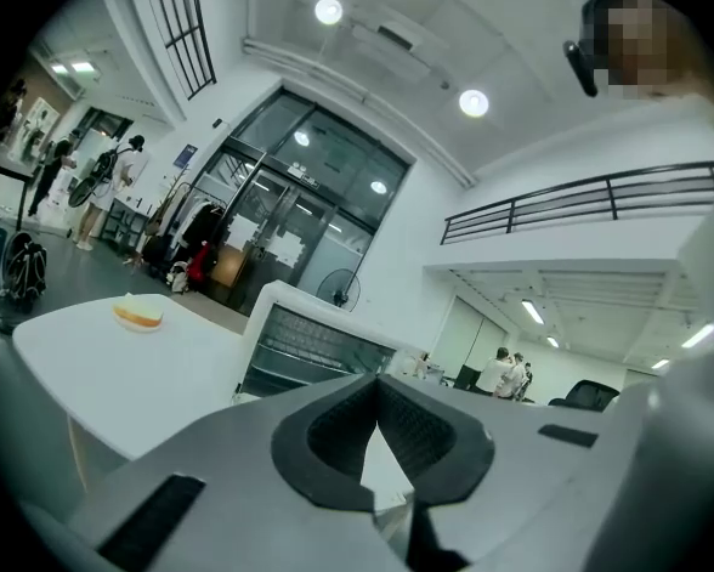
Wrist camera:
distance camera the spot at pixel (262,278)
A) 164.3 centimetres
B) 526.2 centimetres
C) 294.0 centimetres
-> C) 294.0 centimetres
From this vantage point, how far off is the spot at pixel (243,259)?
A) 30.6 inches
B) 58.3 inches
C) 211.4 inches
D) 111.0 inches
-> D) 111.0 inches
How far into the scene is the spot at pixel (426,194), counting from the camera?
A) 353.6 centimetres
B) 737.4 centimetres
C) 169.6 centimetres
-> A) 353.6 centimetres
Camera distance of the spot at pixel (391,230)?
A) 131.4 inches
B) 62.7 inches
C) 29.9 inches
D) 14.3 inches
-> A) 131.4 inches
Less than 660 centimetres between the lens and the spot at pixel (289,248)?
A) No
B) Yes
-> B) Yes
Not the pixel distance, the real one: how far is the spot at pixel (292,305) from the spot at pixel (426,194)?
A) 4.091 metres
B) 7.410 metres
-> A) 4.091 metres
